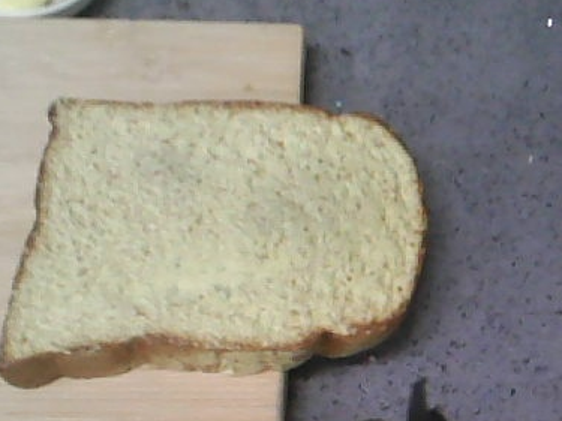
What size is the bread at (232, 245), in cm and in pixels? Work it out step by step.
Physical size ≈ 14.3 cm
Edge pixels: (28, 242), (423, 248)
Size in the image = sqrt((423 - 28)^2 + (248 - 242)^2) = 395 px
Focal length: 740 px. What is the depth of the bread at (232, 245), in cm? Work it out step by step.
Distance = focal length * physical size / size in the image = 740 * 14.3 / 395 = 26.8 cm
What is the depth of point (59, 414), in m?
0.250
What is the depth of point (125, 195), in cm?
28.2
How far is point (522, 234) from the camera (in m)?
0.314
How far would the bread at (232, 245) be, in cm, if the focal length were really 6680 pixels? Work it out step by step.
Distance = focal length * physical size / size in the image = 6680 * 14.3 / 395 = 241.8 cm
